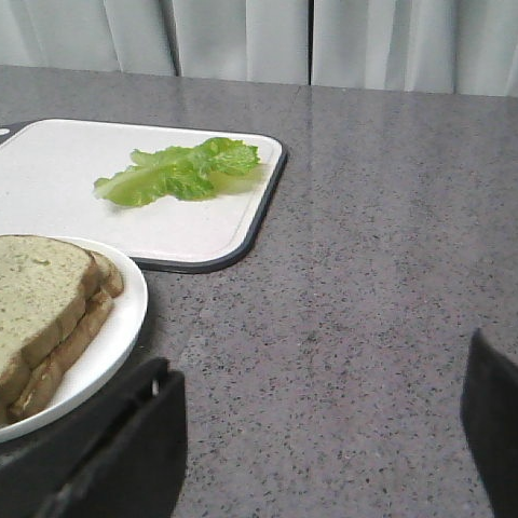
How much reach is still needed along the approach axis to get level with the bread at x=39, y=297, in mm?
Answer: 206 mm
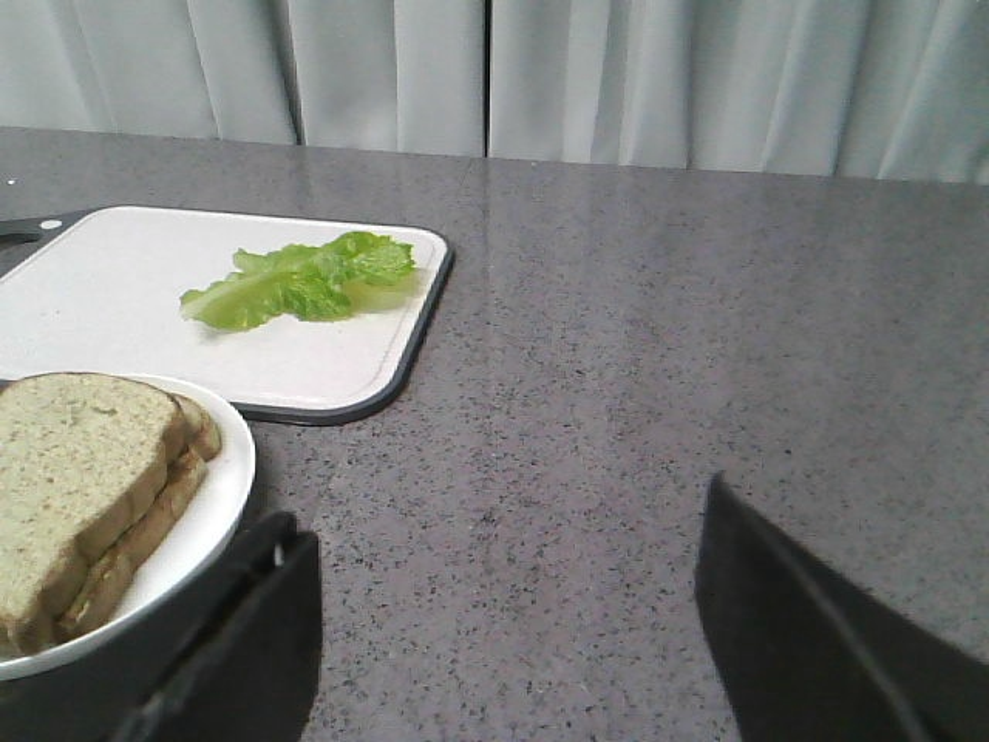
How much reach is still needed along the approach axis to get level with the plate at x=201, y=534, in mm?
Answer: 197 mm
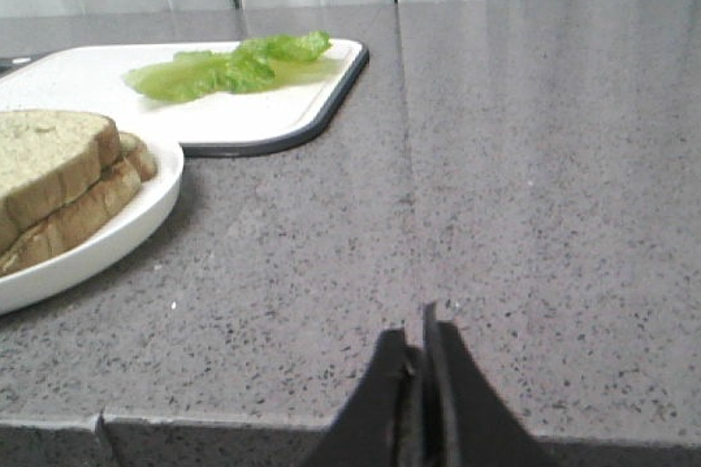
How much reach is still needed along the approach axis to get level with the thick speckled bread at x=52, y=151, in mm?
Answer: 196 mm
